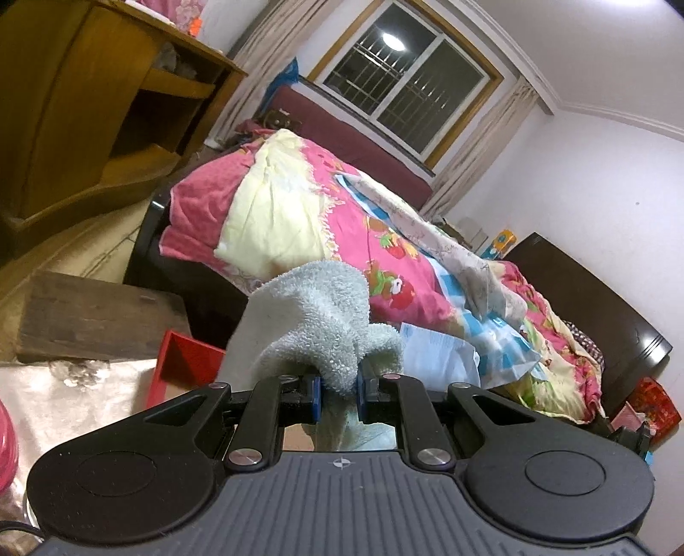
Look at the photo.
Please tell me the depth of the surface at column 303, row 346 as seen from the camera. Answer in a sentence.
In camera coordinates, the surface at column 303, row 346 has a depth of 4.5 inches.
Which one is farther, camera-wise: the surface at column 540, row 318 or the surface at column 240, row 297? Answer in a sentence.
Of the surface at column 540, row 318 and the surface at column 240, row 297, the one farther from the camera is the surface at column 540, row 318.
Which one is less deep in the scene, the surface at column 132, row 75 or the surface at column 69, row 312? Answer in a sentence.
Looking at the surface at column 132, row 75 and the surface at column 69, row 312, the camera sits closer to the surface at column 69, row 312.
